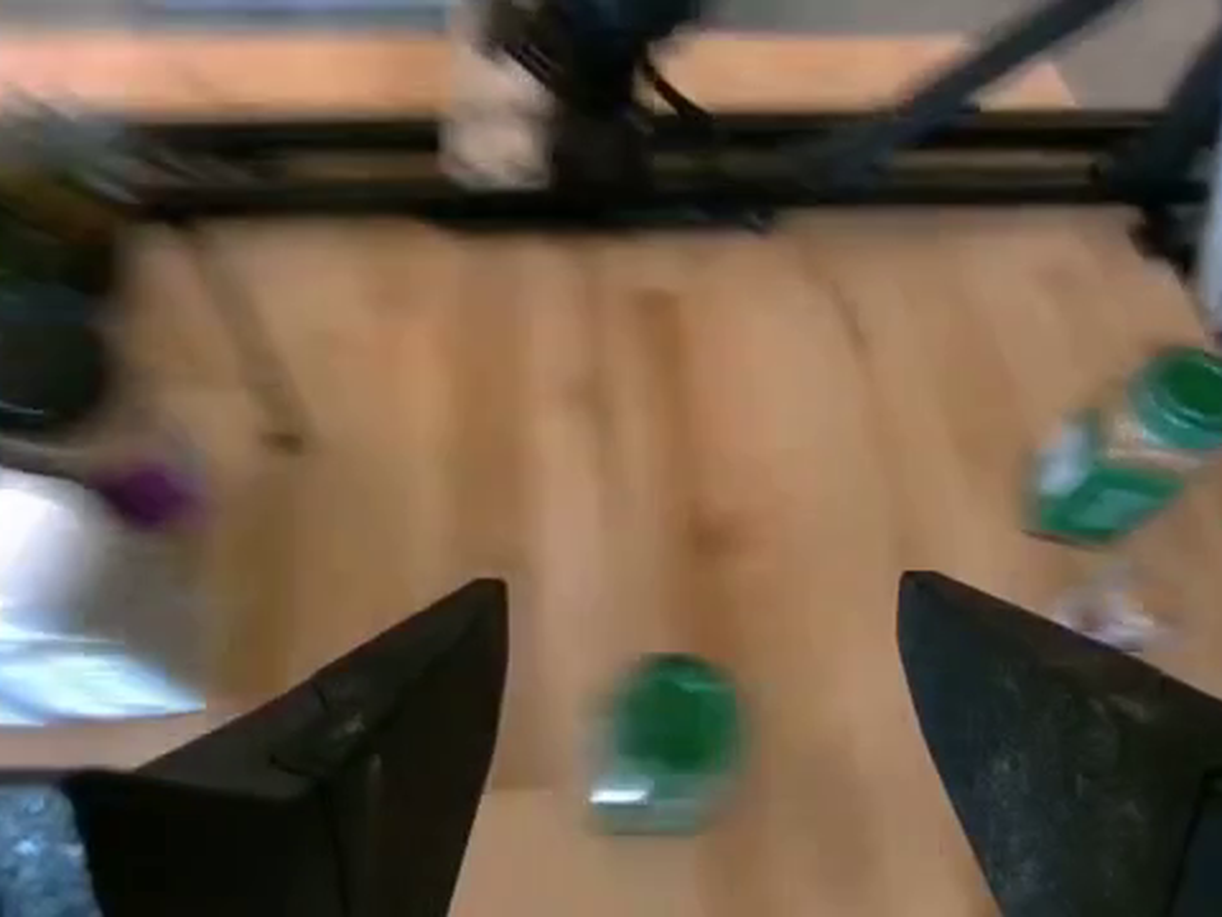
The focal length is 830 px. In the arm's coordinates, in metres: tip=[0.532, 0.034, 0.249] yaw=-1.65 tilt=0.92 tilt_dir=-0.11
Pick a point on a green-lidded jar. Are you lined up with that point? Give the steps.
Green-lidded jar: at (1118, 459)
Spot straight below the gripper: (619, 861)
Offset right in the image ~ 0.211 m
Offset up in the image ~ 0.148 m
Image right, in the arm's axes = (cos(yaw), sin(yaw)) = (cos(-1.65), sin(-1.65)) = (-0.079, -0.997)
Image up, in the arm's axes = (-sin(yaw), cos(yaw)) = (0.997, -0.079)
Move = offset right * image right + offset up * image up = 0.211 * (-0.079, -0.997) + 0.148 * (0.997, -0.079) = (0.131, -0.222) m
New position = tip + move = (0.532, 0.034) + (0.131, -0.222) = (0.663, -0.188) m
Distance to move = sqrt(0.131**2 + (-0.222)**2) = 0.258 m
Lined up (within 0.02 m)? 0.258 >= 0.02, so no
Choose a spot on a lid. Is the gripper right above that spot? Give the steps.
Lid: at (1192, 393)
Spot straight below the gripper: (619, 861)
Offset right in the image ~ 0.223 m
Offset up in the image ~ 0.156 m
Image right, in the arm's axes = (cos(yaw), sin(yaw)) = (cos(-1.65), sin(-1.65)) = (-0.079, -0.997)
Image up, in the arm's axes = (-sin(yaw), cos(yaw)) = (0.997, -0.079)
Move = offset right * image right + offset up * image up = 0.223 * (-0.079, -0.997) + 0.156 * (0.997, -0.079) = (0.138, -0.235) m
New position = tip + move = (0.532, 0.034) + (0.138, -0.235) = (0.670, -0.201) m
Distance to move = sqrt(0.138**2 + (-0.235)**2) = 0.273 m
Lined up (within 0.02 m)? 0.273 >= 0.02, so no
